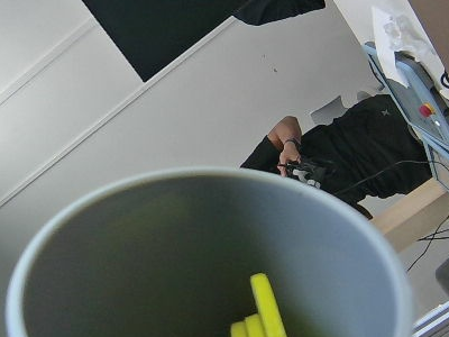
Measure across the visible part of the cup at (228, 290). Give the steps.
Physical size ≈ 8.0 cm
Endpoints: (8, 290), (410, 290)
Apparent size = 410 - 8 = 402 px
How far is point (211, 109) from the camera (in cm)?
274.9
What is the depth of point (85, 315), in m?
0.128
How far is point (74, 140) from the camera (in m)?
2.740
